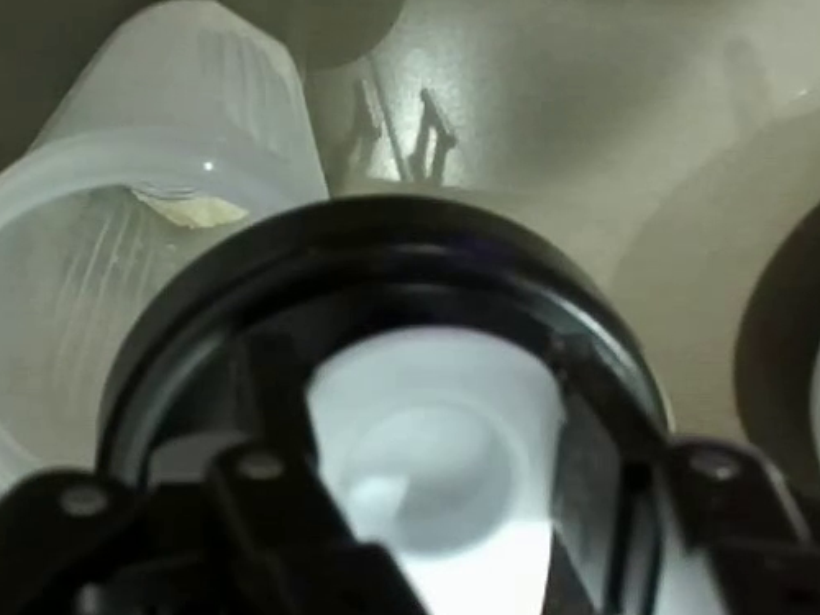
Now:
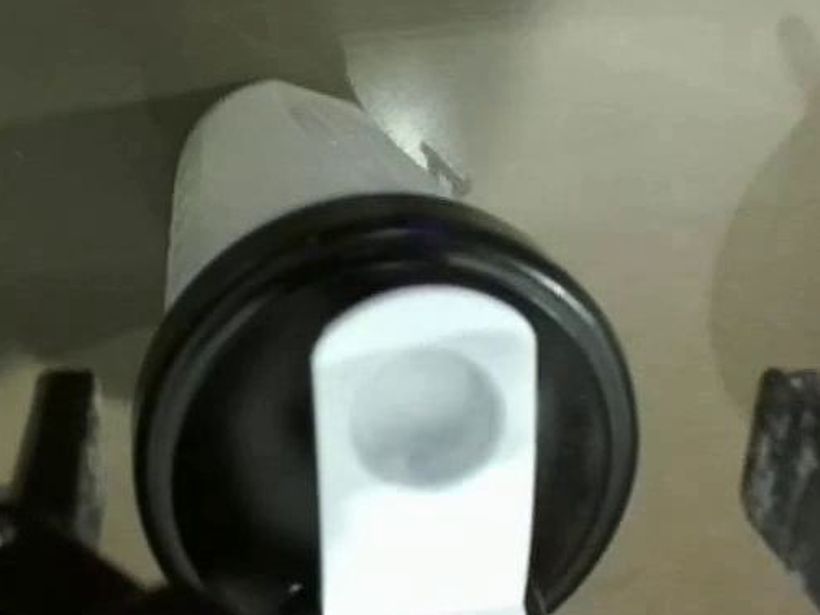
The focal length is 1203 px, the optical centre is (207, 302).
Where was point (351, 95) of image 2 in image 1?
[279, 31]
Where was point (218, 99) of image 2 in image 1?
[152, 4]
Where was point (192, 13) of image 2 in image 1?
out of view
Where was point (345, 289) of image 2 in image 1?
moved
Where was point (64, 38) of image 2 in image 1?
out of view
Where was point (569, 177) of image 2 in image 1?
[492, 153]
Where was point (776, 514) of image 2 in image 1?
on the gripper
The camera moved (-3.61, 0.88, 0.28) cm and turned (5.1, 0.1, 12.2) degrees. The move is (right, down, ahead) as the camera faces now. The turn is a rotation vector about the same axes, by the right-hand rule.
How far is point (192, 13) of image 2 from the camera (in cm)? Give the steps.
Same point in image 1: out of view, so can't triangulate
Estimated depth ~ 37.9 cm
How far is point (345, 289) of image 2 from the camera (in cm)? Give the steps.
Same point in image 1: it moved, so can't triangulate
Estimated depth ~ 20.3 cm
